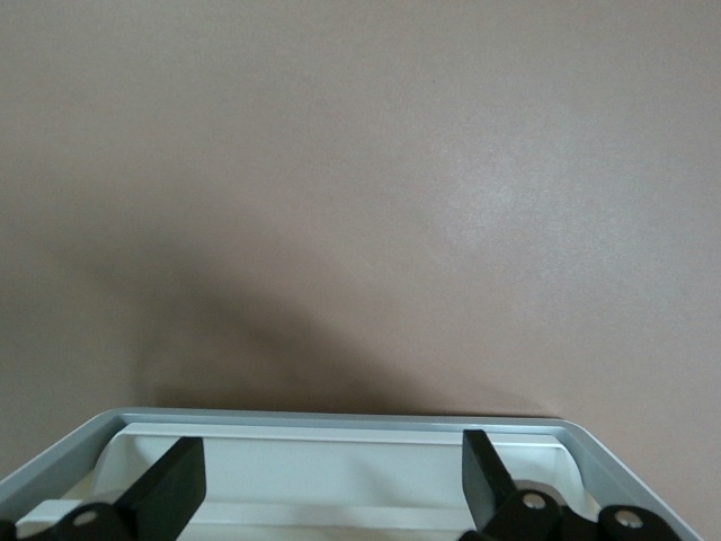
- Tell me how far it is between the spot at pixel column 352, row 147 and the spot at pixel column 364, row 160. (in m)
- About 0.010 metres apart.
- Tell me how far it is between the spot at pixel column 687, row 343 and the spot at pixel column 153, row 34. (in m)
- About 0.357 metres apart.
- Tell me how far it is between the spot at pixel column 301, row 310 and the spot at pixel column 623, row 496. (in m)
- About 0.185 metres apart.
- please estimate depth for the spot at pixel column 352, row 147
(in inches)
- Maybe 9.8 inches.
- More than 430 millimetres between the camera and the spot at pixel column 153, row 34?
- No.
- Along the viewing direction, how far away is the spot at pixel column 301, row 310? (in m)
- 0.261 metres, roughly.
